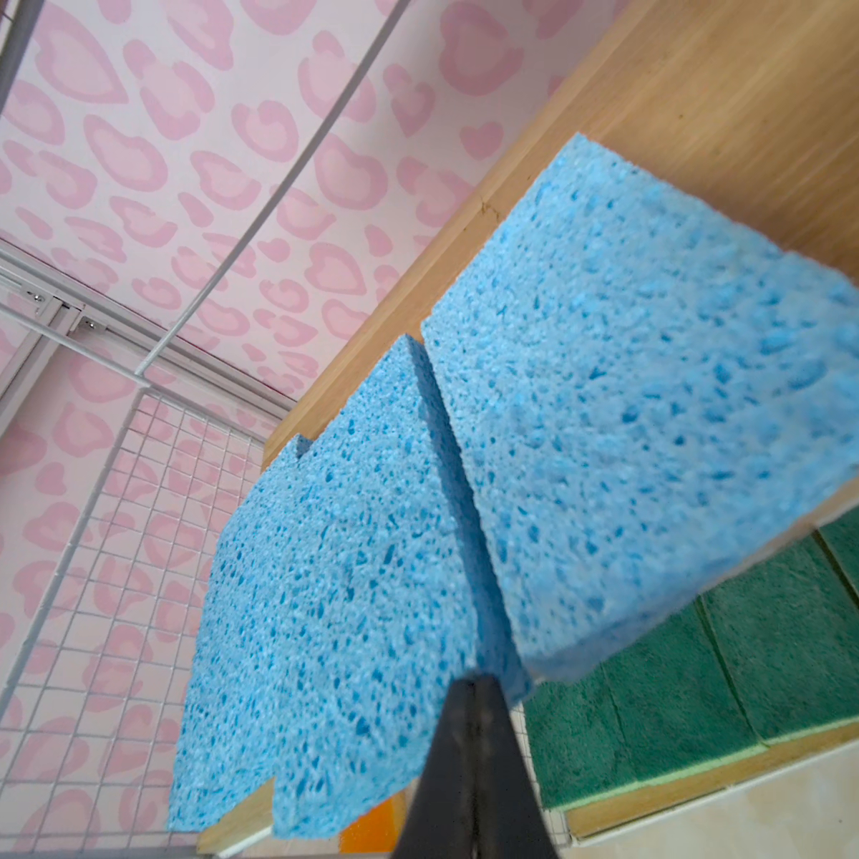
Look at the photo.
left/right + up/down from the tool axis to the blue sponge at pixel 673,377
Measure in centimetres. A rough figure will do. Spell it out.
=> Four centimetres to the right, six centimetres up
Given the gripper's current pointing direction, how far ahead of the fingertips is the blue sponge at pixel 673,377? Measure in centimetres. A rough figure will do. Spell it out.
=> Two centimetres
